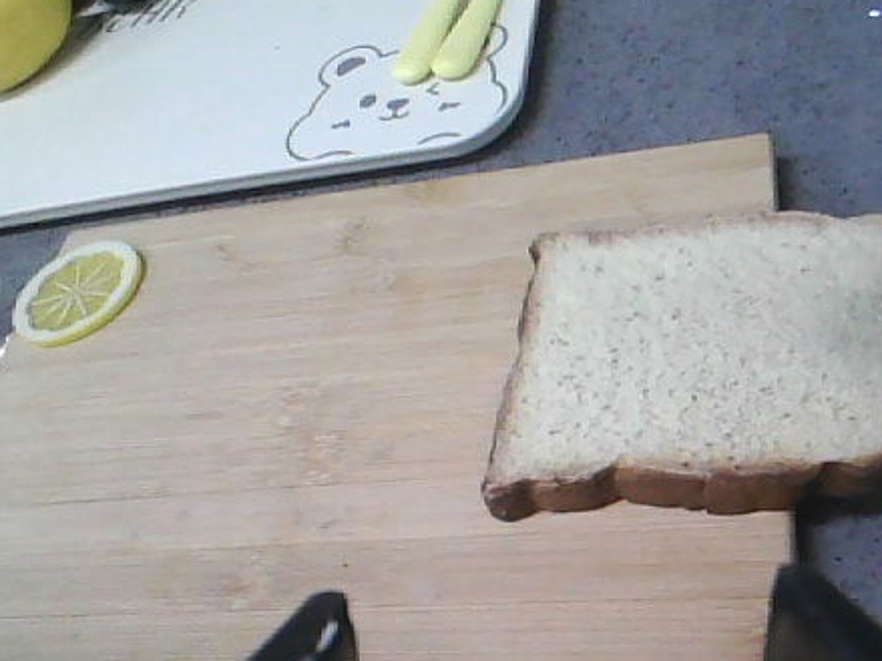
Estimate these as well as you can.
how far is the top bread slice @ <738, 364> away from the gripper tips
~0.195 m
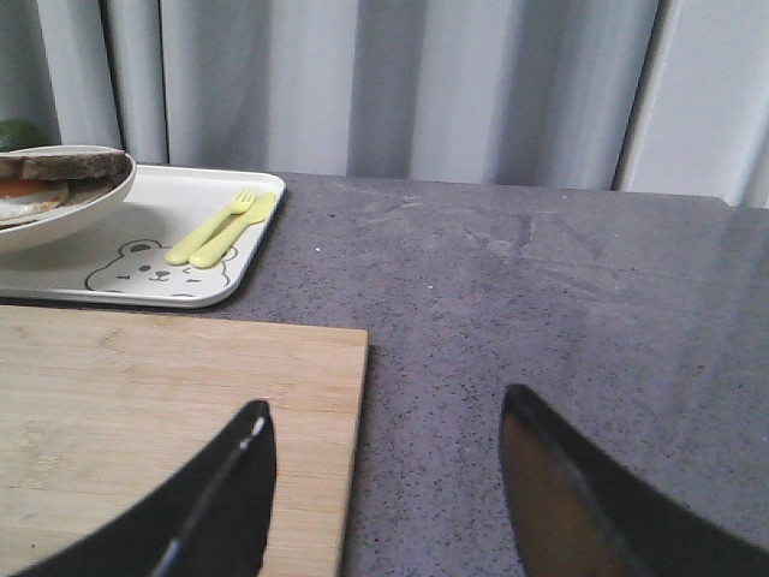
how far is the round white plate @ <70, 219> away from the gripper tips
~0.418 m
